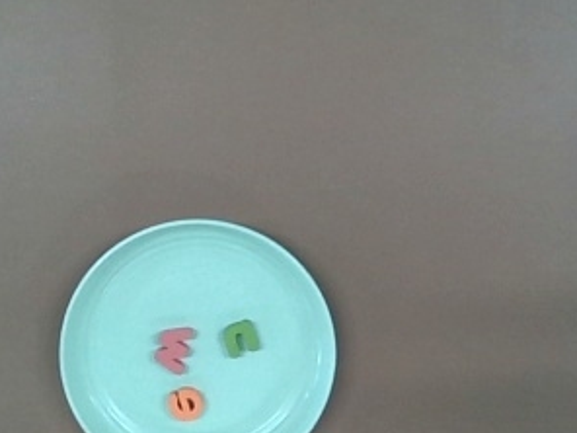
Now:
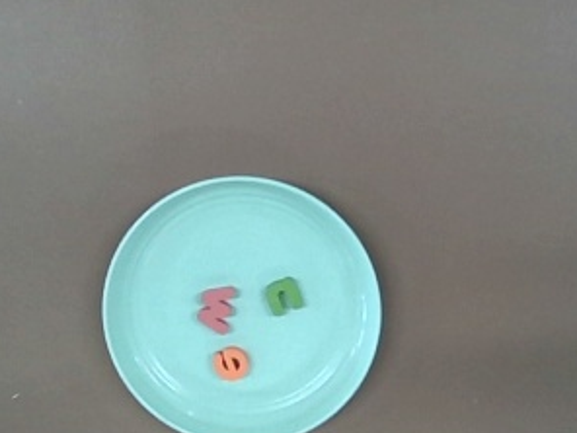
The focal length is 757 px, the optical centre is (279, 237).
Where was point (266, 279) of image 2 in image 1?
[223, 321]
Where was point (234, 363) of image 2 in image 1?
[189, 404]
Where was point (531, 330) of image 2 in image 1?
[478, 377]
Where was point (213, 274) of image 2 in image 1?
[172, 314]
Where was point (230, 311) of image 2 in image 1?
[187, 351]
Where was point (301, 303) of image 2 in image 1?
[257, 345]
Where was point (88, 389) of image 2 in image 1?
[40, 427]
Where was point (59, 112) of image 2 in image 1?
[25, 149]
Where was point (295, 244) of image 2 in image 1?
[254, 288]
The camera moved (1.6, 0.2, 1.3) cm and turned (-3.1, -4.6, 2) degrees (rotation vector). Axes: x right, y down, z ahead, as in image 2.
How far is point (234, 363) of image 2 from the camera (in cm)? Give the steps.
Same point in image 1: (189, 404)
Lens distortion: small
Without the rotation = (189, 404) rotated by (3.1, 4.6, -2) degrees = (256, 363)
Shift in x = 256 - 234 = 22 px
Pixels from centre = 256 - 279 = -23 px
Depth = (focal length * move right - pixels from centre * move ahead) / shift = (757 * 1.6 - (-23) * 1.3) / 22 = (1211.2 - (-29.9)) / 22 = 1241.1 / 22 = 56.4 cm
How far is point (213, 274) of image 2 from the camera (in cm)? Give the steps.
Same point in image 1: (172, 314)
Lens distortion: small
Without the rotation = (172, 314) rotated by (3.1, 4.6, -2) degrees = (236, 275)
Shift in x = 236 - 213 = 23 px
Pixels from centre = 236 - 279 = -43 px
Depth = (focal length * move right - pixels from centre * move ahead) / shift = (757 * 1.6 - (-43) * 1.3) / 23 = (1211.2 - (-55.9)) / 23 = 1267.1 / 23 = 55.1 cm
